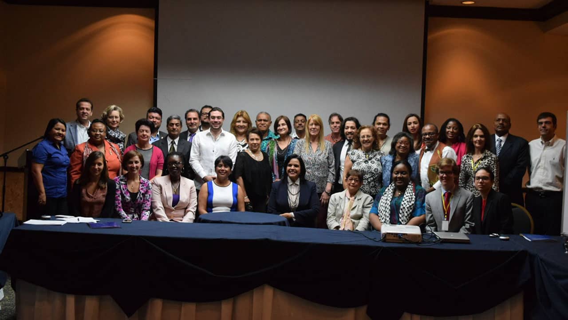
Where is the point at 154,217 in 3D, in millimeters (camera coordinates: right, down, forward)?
(-1116, 490, 4500)

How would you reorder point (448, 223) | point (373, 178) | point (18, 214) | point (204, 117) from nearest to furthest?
point (448, 223), point (373, 178), point (204, 117), point (18, 214)

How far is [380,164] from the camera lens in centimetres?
489

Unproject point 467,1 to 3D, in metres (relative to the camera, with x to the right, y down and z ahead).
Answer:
(2.41, -2.09, 6.90)

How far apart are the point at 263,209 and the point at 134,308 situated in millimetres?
2189

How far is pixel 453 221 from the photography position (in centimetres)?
385

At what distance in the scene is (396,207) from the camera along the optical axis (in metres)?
4.12

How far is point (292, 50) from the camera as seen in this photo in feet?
22.3

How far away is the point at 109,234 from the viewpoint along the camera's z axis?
314 cm

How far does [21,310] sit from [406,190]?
2.82 meters

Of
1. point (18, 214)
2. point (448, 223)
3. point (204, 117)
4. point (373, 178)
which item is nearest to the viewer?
point (448, 223)

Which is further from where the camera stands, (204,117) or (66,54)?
(66,54)

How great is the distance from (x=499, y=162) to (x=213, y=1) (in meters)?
3.96

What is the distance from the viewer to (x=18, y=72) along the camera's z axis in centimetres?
712

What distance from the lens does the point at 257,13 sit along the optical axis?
22.1 ft

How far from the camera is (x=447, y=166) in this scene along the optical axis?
154 inches

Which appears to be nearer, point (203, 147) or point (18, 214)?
point (203, 147)

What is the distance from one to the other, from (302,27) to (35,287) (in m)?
4.71

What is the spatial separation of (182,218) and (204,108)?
5.74ft

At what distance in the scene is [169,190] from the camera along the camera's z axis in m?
4.55

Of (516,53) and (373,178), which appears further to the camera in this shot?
(516,53)

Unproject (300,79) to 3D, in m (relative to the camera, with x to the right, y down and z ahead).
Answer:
(0.21, -1.04, 6.82)

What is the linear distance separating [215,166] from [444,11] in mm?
4236
